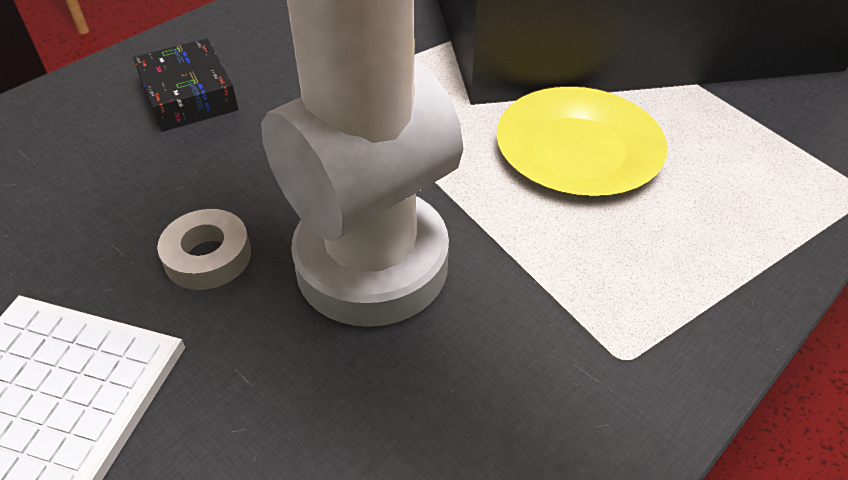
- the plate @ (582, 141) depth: 0.630 meters
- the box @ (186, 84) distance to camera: 0.649 meters
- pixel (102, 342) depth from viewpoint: 0.476 meters
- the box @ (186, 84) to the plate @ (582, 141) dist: 0.361 meters
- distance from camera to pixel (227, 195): 0.593 meters
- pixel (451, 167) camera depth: 0.457 meters
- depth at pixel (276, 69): 0.716 meters
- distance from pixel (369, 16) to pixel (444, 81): 0.353 meters
